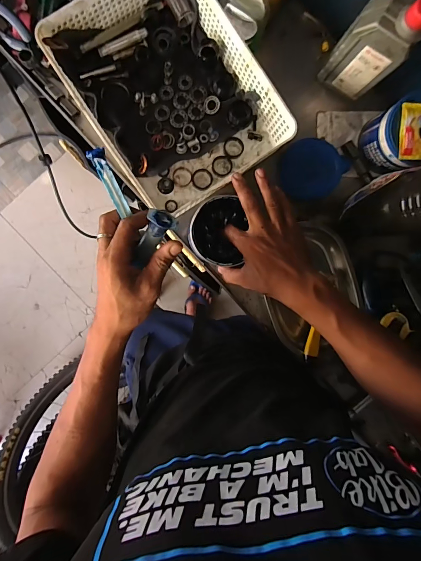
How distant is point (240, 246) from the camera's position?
0.46 metres

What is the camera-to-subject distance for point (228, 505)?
231mm

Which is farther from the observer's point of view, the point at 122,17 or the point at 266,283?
the point at 122,17

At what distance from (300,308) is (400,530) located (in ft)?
0.81

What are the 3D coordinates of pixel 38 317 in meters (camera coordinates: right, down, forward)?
(-0.725, 0.150, 1.359)

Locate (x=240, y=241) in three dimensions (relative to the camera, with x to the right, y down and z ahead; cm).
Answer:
(4.2, -5.6, 45.4)

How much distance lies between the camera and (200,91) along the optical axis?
519mm

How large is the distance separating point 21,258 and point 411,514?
57.93 inches

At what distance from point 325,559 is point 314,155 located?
0.52m

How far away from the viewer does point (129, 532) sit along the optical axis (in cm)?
22.5

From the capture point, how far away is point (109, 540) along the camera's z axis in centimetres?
22.5

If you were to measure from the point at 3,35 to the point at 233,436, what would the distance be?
64.5 cm

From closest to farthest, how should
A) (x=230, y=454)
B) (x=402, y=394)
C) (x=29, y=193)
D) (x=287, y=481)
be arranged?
(x=287, y=481)
(x=230, y=454)
(x=402, y=394)
(x=29, y=193)

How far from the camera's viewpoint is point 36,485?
36.5cm

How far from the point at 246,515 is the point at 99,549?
0.10 metres

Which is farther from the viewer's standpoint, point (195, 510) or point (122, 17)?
point (122, 17)

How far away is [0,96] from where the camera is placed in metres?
1.26

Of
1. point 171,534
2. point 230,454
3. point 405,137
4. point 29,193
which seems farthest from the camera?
point 29,193

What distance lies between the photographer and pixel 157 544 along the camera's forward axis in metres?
0.21

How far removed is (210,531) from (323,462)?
0.09 meters

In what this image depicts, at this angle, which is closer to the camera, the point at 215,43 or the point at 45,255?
the point at 215,43

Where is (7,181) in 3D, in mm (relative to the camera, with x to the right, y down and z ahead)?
(-844, -414, 1298)

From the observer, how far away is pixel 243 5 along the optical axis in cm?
44.2
